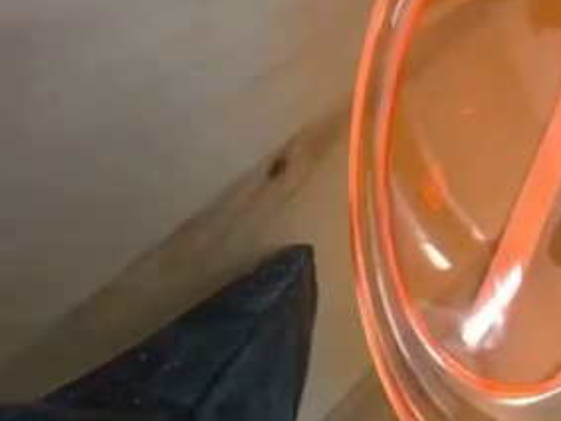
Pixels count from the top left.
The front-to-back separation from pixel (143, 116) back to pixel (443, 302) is 36 mm.
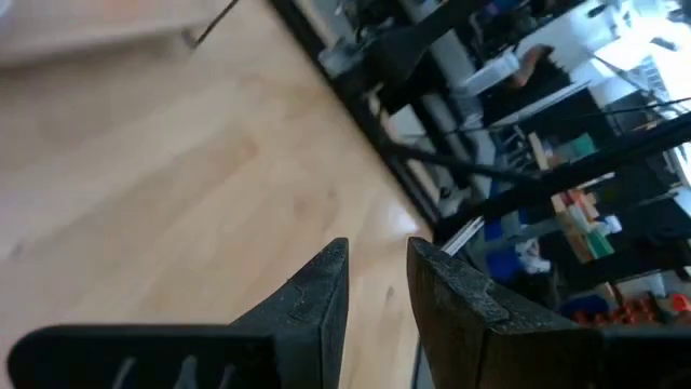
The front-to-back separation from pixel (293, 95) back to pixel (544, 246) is 1787 mm.
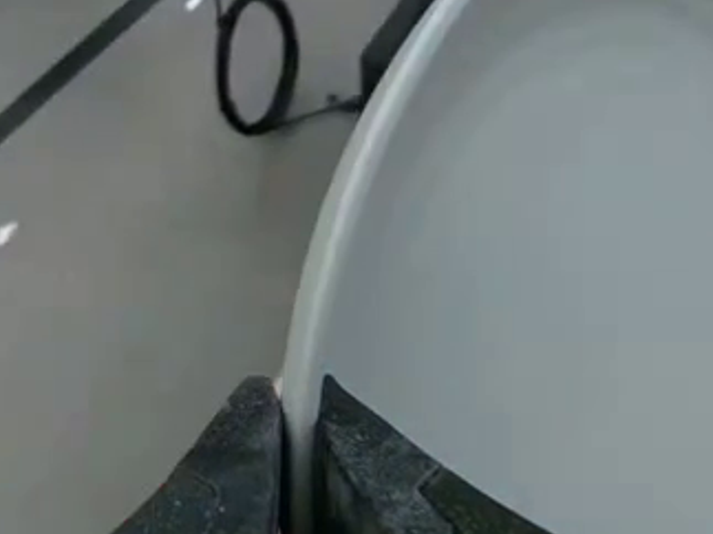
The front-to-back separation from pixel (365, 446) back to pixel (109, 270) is 1300 mm.
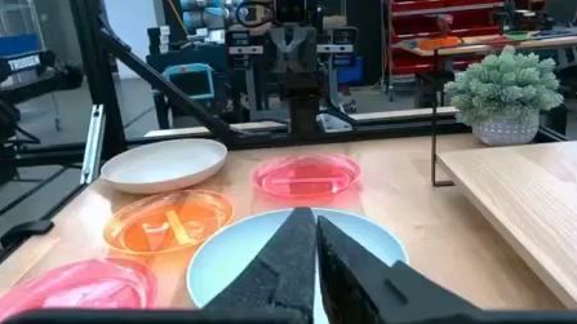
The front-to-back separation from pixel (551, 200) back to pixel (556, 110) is 265 mm.
